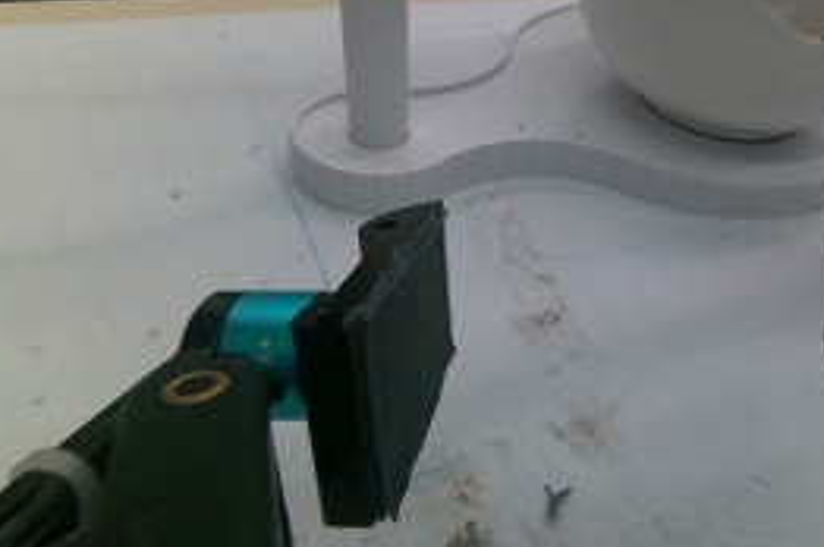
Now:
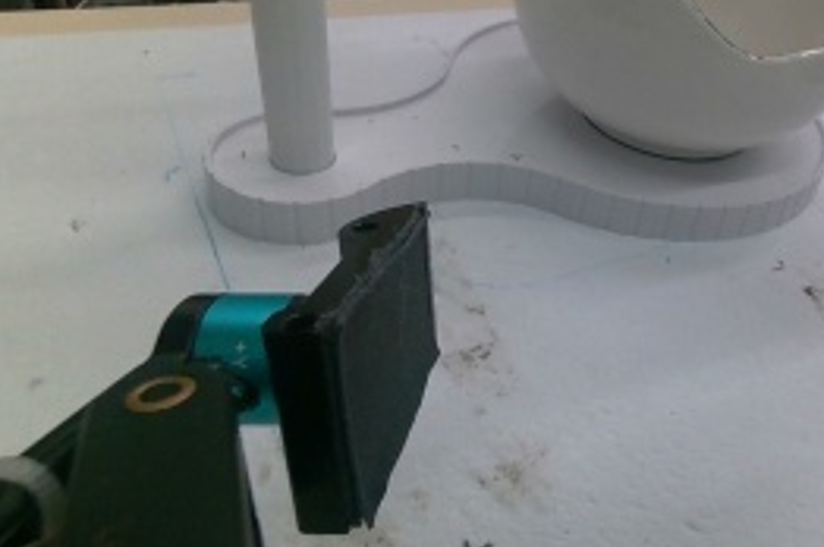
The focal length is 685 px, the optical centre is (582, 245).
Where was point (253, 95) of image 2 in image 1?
[332, 76]
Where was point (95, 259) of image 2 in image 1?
[195, 225]
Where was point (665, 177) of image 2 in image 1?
[721, 157]
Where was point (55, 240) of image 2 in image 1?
[158, 208]
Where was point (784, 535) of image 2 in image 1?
out of view
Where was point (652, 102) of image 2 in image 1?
[712, 83]
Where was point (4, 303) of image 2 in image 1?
[119, 263]
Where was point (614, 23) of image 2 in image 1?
[679, 7]
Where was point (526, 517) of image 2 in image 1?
[601, 466]
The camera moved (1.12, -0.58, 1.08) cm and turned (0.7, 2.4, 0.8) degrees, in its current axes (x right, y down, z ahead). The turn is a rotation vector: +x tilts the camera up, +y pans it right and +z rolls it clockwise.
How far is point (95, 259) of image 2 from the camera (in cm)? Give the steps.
In image 1: (195, 225)
Lens distortion: small
Without the rotation = (195, 225) rotated by (-0.7, -2.4, -0.8) degrees = (156, 239)
Disparity in x = 156 − 95 = 61 px
Pixels from centre = 156 − 582 = -426 px
Depth = (focal length × move right − pixels from centre × move ahead) ÷ disparity = (685 × 1.12 − (-426) × 1.08) ÷ 61 = (767.2 − (-460.08)) ÷ 61 = 1227.28 ÷ 61 = 20.1 cm
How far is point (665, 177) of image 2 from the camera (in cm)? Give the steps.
In image 1: (721, 157)
Lens distortion: small
Without the rotation = (721, 157) rotated by (-0.7, -2.4, -0.8) degrees = (690, 164)
Disparity in x = 690 − 665 = 25 px
Pixels from centre = 690 − 582 = 108 px
Depth = (focal length × move right − pixels from centre × move ahead) ÷ disparity = (685 × 1.12 − 108 × 1.08) ÷ 25 = (767.2 − 116.64) ÷ 25 = 650.56 ÷ 25 = 26.0 cm
